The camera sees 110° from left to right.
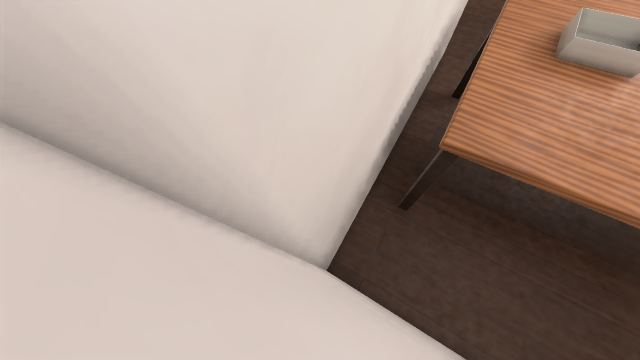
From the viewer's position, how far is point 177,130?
9.8 cm

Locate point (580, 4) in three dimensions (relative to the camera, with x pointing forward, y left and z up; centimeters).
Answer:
(86.8, -99.7, 67.2)

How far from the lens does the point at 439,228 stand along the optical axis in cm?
129.8

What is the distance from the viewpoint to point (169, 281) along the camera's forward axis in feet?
0.097

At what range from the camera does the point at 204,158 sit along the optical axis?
11.9cm

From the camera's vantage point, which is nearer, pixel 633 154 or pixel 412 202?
pixel 633 154

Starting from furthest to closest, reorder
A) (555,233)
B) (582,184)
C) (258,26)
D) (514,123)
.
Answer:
(555,233)
(514,123)
(582,184)
(258,26)

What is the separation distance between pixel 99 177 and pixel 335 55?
0.611 feet

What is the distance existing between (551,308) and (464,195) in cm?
64.6

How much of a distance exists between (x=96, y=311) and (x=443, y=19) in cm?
103.0

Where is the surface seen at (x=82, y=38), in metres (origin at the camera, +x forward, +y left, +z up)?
(0.062, 0.065, 0.038)

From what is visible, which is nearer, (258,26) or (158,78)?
(158,78)

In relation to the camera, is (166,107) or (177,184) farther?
(177,184)

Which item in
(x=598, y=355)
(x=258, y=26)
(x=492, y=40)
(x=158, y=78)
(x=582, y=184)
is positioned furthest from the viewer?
(x=598, y=355)

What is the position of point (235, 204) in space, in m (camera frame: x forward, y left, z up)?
(0.164, 0.061, -0.018)

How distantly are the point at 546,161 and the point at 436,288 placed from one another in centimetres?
82.4

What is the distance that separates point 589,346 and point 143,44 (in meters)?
1.801

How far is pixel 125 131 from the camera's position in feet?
0.266

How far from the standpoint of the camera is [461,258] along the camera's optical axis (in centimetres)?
122.7

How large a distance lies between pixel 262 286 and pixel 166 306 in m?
0.036

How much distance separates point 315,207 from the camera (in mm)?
380

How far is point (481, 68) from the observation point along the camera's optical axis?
30.99 inches

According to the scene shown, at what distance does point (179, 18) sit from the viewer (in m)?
0.080
